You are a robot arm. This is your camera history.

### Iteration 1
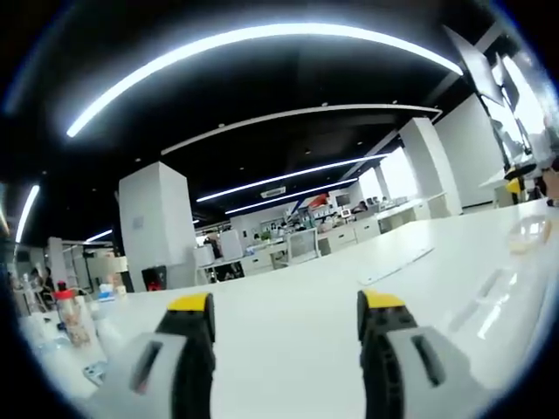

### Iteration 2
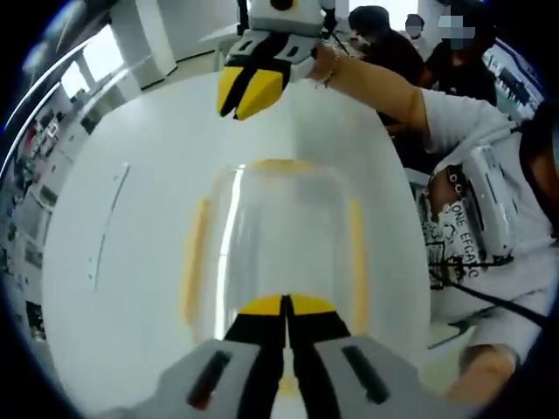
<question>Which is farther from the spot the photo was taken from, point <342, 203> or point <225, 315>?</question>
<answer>point <342, 203></answer>
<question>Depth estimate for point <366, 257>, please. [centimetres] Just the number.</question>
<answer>20</answer>
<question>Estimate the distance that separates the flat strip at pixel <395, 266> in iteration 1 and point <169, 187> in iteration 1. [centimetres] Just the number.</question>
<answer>326</answer>
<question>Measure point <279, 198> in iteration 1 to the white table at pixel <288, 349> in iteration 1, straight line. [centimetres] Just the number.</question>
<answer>476</answer>
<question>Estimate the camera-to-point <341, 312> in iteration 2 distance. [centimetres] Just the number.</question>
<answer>17</answer>
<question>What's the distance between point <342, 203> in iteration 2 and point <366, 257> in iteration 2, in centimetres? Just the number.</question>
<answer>8</answer>
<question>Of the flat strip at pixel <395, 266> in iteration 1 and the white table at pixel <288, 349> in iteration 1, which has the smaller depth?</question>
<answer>white table</answer>
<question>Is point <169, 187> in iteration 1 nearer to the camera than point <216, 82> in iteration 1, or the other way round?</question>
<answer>point <216, 82> in iteration 1</answer>
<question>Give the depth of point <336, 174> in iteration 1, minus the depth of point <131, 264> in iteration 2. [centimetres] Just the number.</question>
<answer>499</answer>
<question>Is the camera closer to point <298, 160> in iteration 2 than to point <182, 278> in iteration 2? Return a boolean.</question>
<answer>false</answer>
